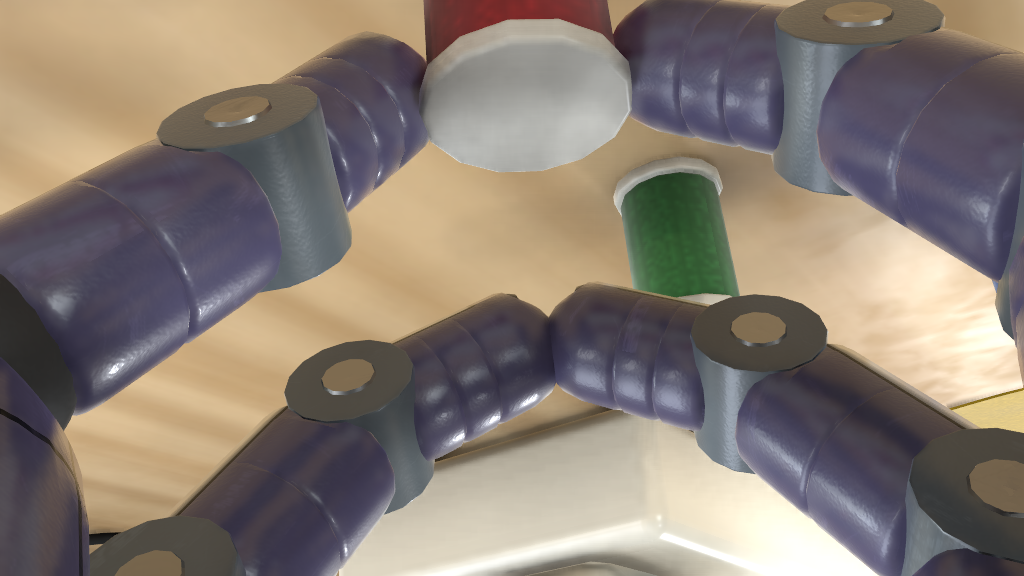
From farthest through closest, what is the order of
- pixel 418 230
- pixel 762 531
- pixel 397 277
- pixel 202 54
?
pixel 762 531 > pixel 397 277 > pixel 418 230 > pixel 202 54

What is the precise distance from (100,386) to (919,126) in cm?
8.6

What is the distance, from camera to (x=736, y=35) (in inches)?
4.82

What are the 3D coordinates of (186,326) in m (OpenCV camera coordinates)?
(-0.035, 0.004, 0.103)

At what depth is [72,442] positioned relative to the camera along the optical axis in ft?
1.346

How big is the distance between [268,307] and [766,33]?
0.748 feet

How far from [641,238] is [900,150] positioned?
15.2 cm

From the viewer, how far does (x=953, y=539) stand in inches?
4.09

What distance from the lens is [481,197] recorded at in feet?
0.877

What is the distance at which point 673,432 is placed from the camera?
42.8cm

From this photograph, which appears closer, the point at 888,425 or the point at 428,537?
the point at 888,425

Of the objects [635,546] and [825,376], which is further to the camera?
[635,546]

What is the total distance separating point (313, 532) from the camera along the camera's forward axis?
0.124 m

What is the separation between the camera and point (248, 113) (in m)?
0.113

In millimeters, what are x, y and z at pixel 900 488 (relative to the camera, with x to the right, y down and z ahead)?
(46, 24, 114)

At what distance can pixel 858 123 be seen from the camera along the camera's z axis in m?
0.106

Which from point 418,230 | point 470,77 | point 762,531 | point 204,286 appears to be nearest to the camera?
point 204,286

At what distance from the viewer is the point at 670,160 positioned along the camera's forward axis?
256mm

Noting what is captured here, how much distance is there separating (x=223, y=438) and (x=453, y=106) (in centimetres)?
32.5

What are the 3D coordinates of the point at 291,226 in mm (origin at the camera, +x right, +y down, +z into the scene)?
(-26, -7, 114)

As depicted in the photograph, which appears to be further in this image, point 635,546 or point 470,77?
point 635,546

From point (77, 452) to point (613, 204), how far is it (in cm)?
27.9
